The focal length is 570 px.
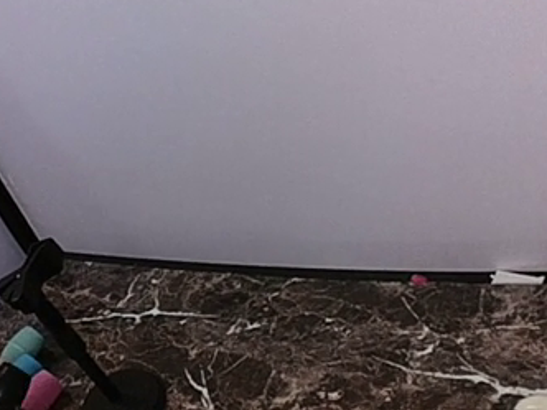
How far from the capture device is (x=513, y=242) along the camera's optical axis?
0.615 metres

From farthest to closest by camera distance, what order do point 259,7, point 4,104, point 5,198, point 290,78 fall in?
point 5,198 > point 4,104 > point 290,78 > point 259,7

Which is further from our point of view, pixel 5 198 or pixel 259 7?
pixel 5 198

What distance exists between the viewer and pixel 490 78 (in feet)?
1.666

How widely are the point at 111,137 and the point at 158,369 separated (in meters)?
0.324

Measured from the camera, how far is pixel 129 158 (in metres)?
0.776

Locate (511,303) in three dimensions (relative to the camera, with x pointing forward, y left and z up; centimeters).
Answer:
(58.2, -26.2, -11.2)

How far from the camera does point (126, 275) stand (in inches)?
33.96

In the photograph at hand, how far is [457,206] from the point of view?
0.615 meters

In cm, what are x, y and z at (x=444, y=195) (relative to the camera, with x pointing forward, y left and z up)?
(61.4, -19.1, 1.0)

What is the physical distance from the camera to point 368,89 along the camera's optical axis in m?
0.569

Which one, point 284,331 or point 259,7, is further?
point 284,331

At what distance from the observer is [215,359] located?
663 millimetres

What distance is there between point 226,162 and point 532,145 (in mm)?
369

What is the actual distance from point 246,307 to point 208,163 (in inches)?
7.52

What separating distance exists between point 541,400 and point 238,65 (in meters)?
0.454

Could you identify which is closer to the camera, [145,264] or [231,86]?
[231,86]

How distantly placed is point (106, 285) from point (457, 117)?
0.584m

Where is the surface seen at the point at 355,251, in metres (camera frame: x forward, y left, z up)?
(0.719, -0.104, -0.059)

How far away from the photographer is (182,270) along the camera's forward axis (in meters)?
0.830

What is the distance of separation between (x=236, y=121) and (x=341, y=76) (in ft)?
0.490

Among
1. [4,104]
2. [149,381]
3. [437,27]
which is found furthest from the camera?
[4,104]

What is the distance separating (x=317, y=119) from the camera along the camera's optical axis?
61.6 cm
